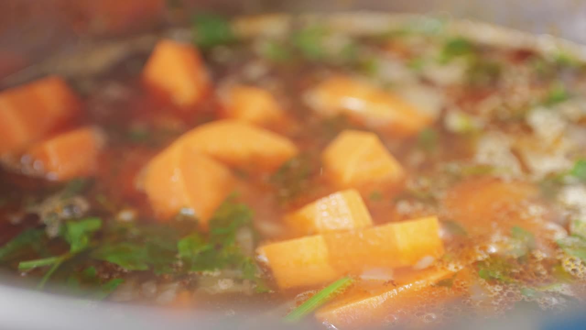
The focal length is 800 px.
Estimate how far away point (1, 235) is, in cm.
21.5
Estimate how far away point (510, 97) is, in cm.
26.8
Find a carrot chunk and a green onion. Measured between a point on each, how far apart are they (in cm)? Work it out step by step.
Carrot chunk: at (352, 252), depth: about 20.2 cm
Green onion: at (318, 299), depth: about 19.0 cm
Gap in the image plane: about 1.3 cm
Depth gap = 20.2 - 19.0 = 1.2 cm
Total distance = sqrt(gap in the image plane^2 + depth gap^2) = sqrt(1.3^2 + 1.2^2) = 1.8 cm
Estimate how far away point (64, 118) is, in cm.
25.6
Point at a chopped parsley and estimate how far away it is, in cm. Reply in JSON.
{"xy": [211, 30], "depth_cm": 30.1}
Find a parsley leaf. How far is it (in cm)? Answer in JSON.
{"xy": [124, 255], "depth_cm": 20.5}
